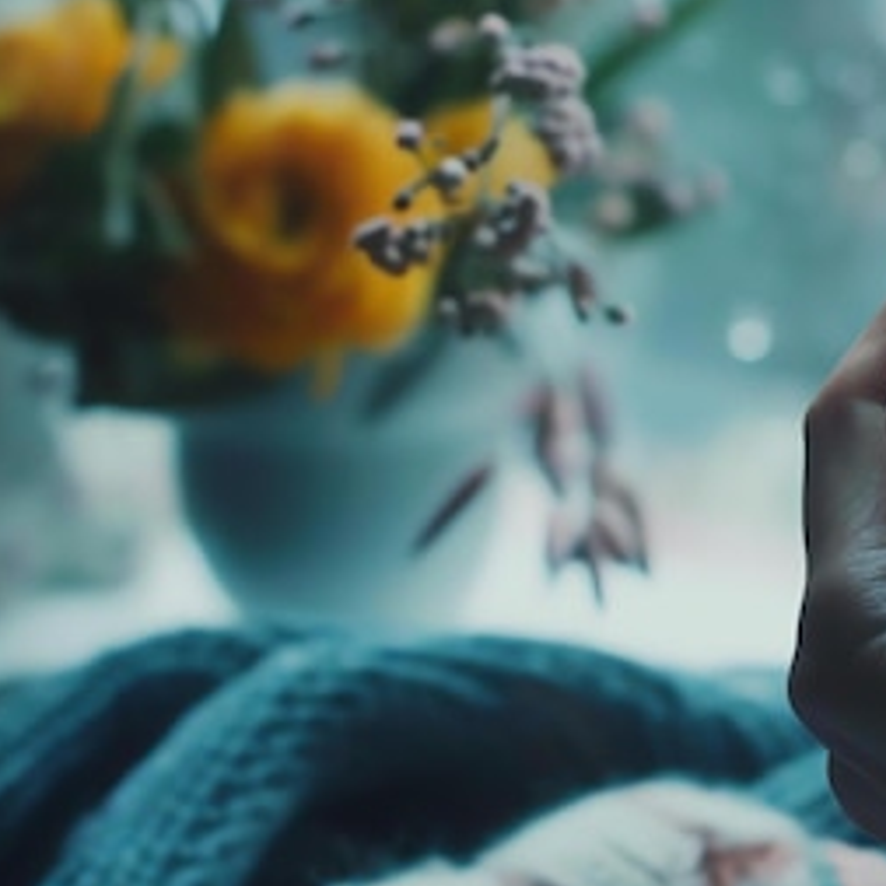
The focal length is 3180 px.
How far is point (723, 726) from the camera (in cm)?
76.0
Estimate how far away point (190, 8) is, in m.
0.83
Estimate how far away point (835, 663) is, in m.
0.56
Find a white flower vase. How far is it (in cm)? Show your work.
Location: (355, 488)
Opposite edges: (197, 544), (516, 432)
Size in pixels = sqrt((516 - 197)^2 + (544 - 432)^2) = 338 px
True size: about 9.0 cm
Distance from the camera = focal length * true size / size in pixels = 3180 * 9.0 / 338 = 84.7 cm
